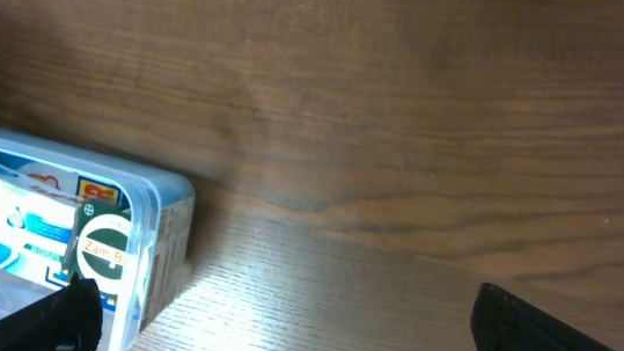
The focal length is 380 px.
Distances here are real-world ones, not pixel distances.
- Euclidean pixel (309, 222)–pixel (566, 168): 183 mm
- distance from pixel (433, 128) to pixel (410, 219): 69 mm
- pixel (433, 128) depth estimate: 278 mm
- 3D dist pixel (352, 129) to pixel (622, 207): 188 mm
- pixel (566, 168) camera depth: 268 mm
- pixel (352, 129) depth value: 285 mm
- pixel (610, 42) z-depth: 260 mm
